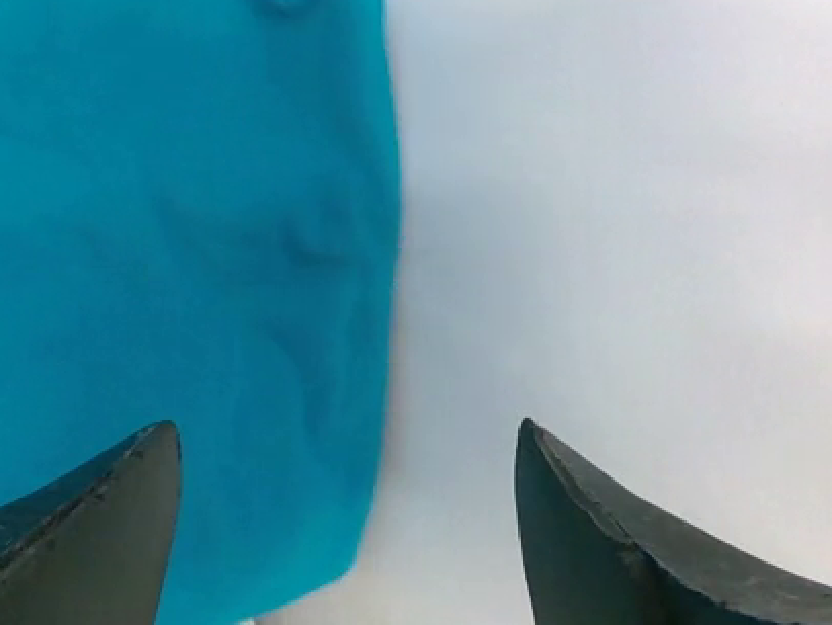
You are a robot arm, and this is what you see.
What direction, left or right, puts the gripper in line with the cloth seen at (50,142)?
left
